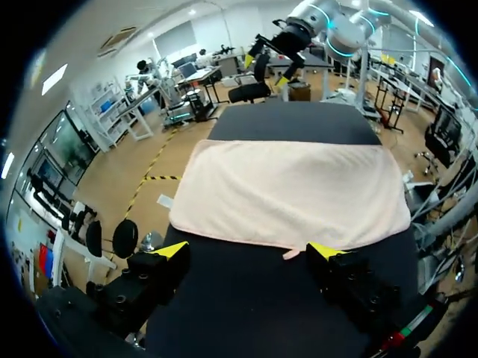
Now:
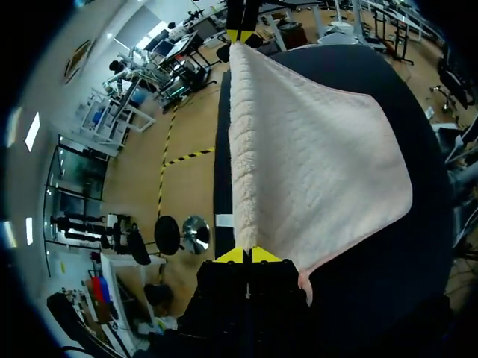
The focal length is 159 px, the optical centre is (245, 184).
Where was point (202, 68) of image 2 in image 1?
[210, 103]
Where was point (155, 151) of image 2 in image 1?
[142, 163]
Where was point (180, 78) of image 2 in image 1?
[189, 104]
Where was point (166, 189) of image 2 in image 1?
[138, 200]
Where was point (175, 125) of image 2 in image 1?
[168, 146]
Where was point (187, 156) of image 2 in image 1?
[169, 177]
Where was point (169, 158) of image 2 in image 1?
[152, 173]
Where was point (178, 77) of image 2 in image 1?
[188, 103]
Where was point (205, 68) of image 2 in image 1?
[213, 103]
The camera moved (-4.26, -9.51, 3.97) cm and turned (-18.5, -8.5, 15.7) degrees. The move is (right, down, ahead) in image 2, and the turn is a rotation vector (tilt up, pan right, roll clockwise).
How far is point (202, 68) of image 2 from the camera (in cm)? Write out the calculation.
Match in image 1: (210, 103)
Lens distortion: too large to triangulate
Depth ≈ 182.6 cm
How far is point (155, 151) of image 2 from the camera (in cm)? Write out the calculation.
Match in image 1: (142, 163)
Lens distortion: too large to triangulate
Depth ≈ 189.1 cm
